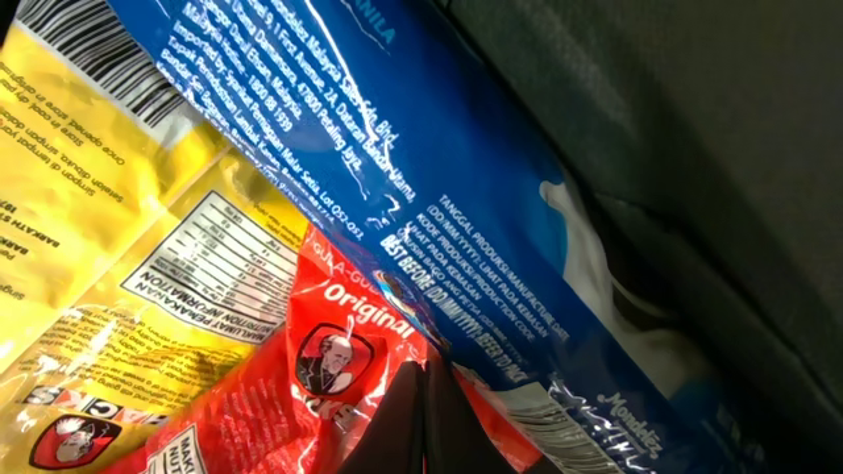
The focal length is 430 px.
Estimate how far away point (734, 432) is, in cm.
8.3
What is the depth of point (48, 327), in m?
0.096
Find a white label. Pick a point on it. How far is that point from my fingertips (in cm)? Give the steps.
Where the fingertips would meet: at (416, 392), depth ≈ 9.5 cm
White label: at (215, 275), depth ≈ 10.4 cm
Forward = object depth - fingertip depth = 10.4 - 9.5 = 0.9 cm
Right of the fingertips ≈ -4.9 cm
Down from the fingertips ≈ -2.5 cm
Total distance = √(forward² + right² + down²) = √(0.9² + (-4.9)² + (-2.5)²) = 5.6 cm
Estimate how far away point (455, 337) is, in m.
0.078
